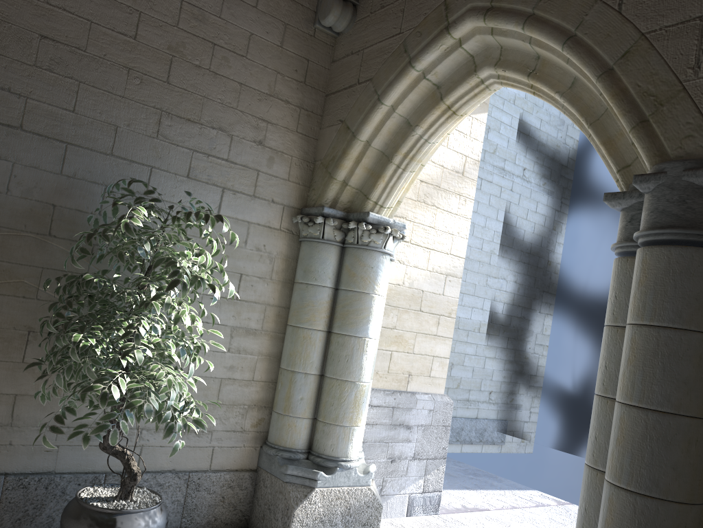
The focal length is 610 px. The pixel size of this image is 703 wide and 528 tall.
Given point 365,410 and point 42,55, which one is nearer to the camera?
point 42,55

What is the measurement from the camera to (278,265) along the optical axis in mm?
3262

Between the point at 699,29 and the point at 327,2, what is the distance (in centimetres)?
200

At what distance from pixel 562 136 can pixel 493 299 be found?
1.27 metres

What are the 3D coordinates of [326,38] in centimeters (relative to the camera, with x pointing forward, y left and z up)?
(336, 14, 140)

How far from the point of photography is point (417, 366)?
392 centimetres

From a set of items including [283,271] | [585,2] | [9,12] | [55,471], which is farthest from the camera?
[283,271]

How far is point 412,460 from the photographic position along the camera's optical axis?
153 inches

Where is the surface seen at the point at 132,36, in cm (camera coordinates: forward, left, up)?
(274, 99, 115)

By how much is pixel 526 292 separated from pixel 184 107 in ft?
8.78

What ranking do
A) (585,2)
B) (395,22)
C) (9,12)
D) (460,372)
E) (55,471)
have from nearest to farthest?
(585,2) < (9,12) < (55,471) < (395,22) < (460,372)

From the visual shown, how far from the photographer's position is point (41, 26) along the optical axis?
2522 millimetres

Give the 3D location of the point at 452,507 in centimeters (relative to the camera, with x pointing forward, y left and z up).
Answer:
(429, -71, -152)

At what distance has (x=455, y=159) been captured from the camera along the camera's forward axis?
4.02 metres

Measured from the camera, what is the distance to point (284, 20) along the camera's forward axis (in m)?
3.20

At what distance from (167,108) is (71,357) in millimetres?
1292

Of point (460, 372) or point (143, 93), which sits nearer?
point (143, 93)

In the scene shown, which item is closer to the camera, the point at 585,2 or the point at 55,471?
the point at 585,2

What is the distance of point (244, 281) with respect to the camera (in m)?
3.15

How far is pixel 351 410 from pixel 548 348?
6.60 metres

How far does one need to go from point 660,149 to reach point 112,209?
7.00ft

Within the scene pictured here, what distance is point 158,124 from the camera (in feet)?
9.30

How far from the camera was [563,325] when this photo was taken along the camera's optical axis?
13.4 feet
